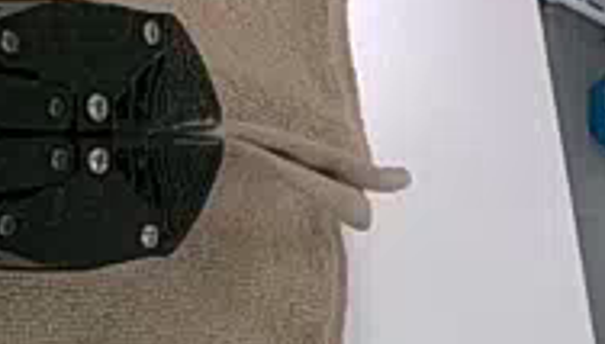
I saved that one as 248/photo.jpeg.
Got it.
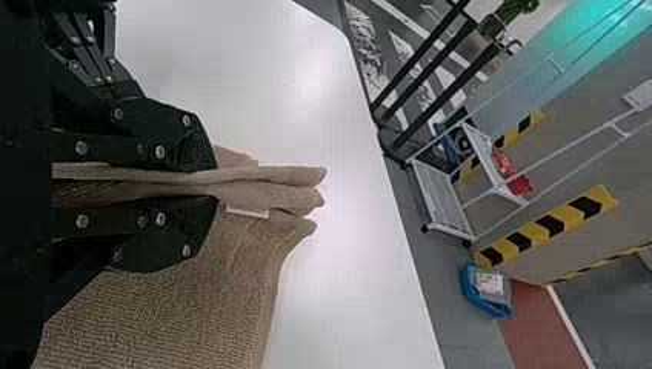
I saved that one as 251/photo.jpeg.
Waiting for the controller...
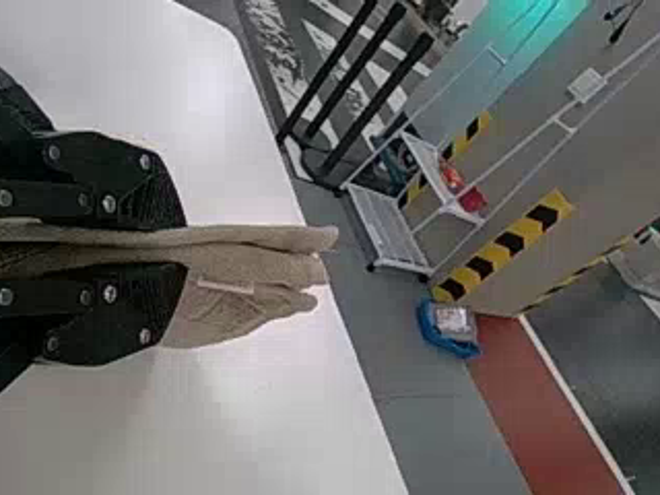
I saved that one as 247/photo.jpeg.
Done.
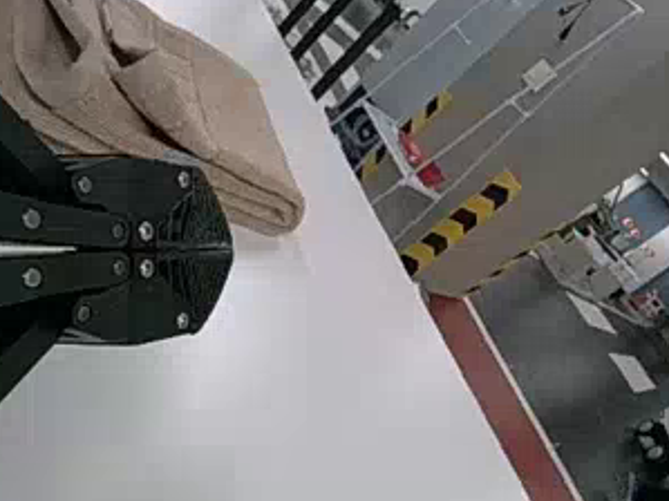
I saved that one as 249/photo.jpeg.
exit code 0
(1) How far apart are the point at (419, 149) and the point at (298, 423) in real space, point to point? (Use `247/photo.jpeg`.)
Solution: 2.011 m.
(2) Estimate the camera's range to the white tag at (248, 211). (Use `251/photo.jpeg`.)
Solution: 0.309 m.
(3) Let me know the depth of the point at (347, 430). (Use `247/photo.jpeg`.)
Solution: 0.415 m.
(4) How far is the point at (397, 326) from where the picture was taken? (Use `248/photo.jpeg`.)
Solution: 0.332 m.
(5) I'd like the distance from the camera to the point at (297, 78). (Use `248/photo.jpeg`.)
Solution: 0.322 m.
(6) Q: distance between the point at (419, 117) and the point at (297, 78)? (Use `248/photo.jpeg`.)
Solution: 0.089 m.
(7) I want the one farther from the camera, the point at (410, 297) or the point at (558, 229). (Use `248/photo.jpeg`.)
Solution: The point at (558, 229).
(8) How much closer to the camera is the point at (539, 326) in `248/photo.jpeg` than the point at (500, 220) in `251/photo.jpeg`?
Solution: 1.635 m.
